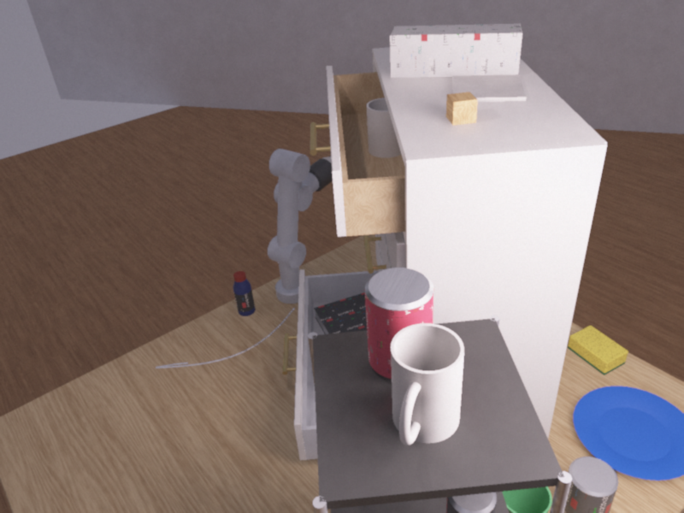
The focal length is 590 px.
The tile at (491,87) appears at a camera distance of 37 inches.
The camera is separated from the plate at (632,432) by 44 inches.
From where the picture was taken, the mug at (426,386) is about 22 inches away.
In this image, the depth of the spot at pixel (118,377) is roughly 53 inches.
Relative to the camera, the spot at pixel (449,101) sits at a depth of 33 inches.
